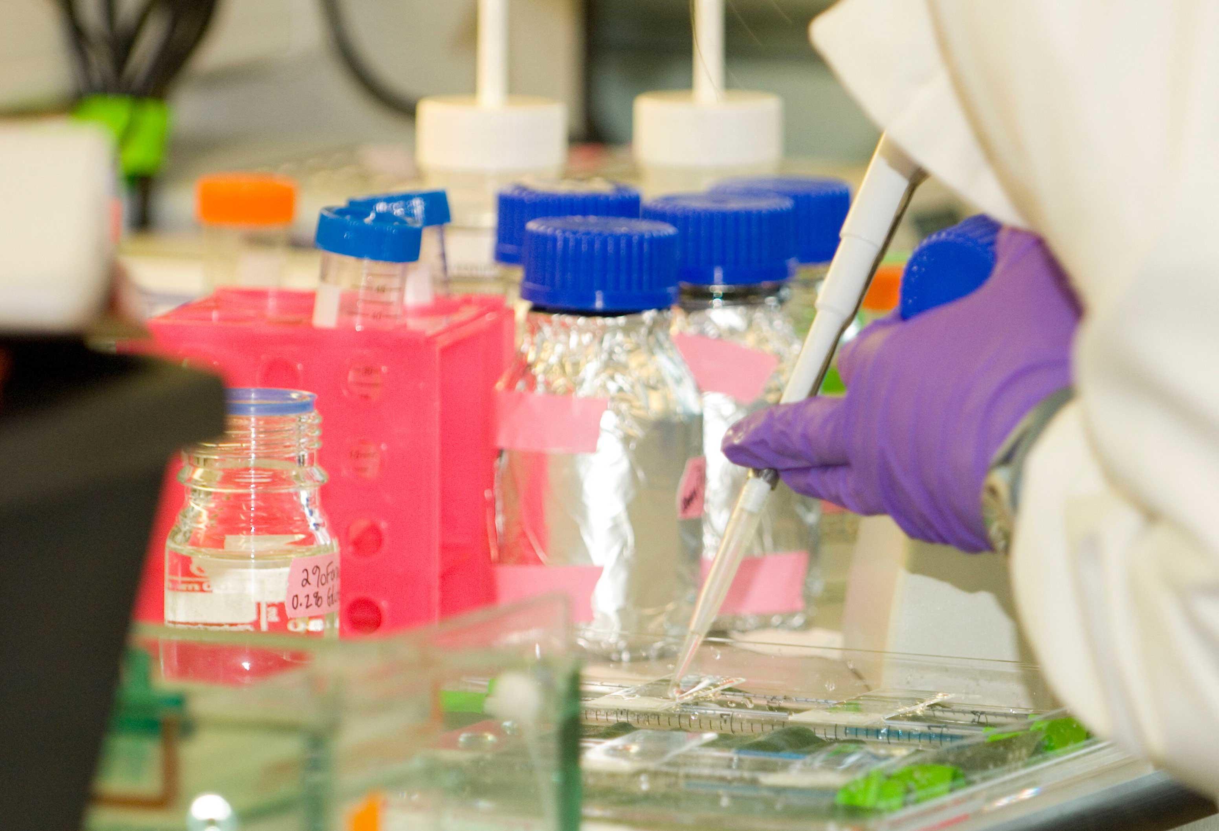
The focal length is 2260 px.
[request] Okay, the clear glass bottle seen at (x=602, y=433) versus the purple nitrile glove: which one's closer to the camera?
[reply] The purple nitrile glove, by the look of it.
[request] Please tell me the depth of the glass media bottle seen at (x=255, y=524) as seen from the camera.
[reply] That's 72.9 centimetres.
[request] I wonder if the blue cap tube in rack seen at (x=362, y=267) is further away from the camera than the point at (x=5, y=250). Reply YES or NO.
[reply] YES
